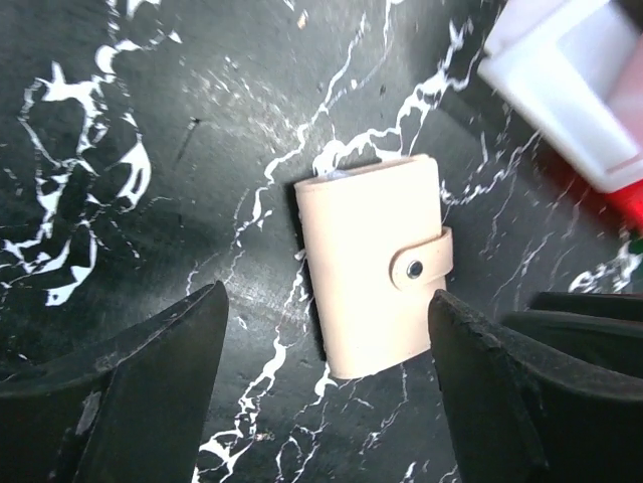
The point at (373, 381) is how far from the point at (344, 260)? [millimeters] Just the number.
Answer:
91
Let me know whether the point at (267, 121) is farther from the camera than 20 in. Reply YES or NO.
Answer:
NO
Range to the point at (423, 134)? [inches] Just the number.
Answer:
9.2
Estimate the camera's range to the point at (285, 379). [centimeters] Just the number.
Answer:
23.5
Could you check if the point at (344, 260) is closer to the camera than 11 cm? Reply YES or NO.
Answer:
NO
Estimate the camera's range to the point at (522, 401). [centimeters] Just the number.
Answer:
7.7
